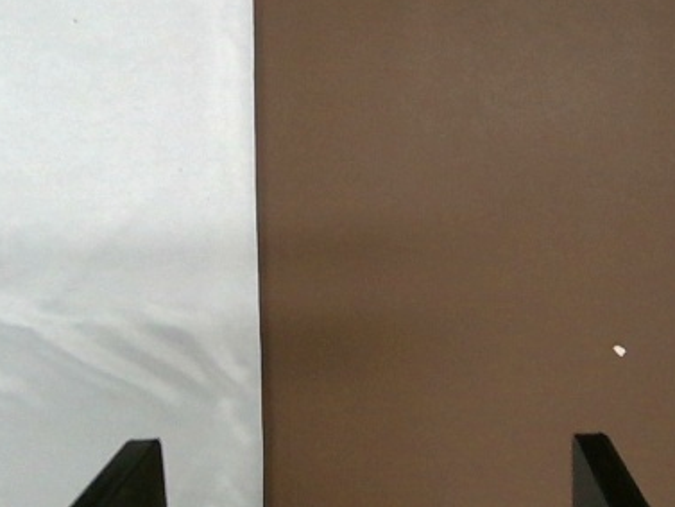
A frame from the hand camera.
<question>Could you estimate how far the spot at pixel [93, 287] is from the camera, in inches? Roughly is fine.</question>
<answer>24 in</answer>
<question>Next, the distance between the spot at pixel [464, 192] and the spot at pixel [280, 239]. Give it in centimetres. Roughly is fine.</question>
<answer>16 cm</answer>
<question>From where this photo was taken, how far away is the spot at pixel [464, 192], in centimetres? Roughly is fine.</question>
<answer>56 cm</answer>
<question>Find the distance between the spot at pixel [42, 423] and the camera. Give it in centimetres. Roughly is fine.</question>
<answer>63 cm</answer>
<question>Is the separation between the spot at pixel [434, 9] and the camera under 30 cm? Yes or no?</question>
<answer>no</answer>
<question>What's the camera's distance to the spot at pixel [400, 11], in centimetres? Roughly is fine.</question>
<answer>55 cm</answer>
